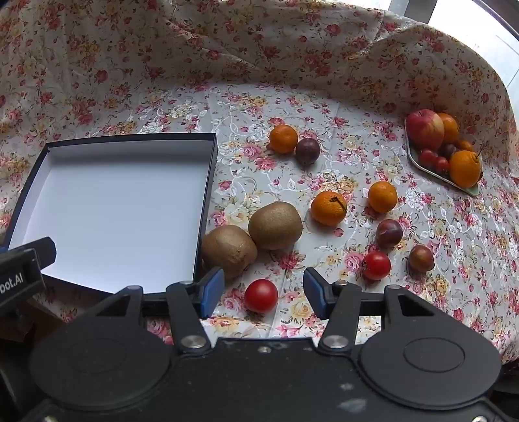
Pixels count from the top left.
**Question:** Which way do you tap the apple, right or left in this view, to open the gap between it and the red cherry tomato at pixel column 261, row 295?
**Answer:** Right

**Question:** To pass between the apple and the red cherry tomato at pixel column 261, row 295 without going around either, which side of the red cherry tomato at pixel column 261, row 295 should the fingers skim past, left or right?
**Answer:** Right

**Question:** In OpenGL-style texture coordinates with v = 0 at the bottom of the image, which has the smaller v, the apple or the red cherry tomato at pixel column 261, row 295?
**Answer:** The red cherry tomato

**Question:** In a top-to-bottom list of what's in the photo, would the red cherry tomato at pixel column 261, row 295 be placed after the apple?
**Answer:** Yes

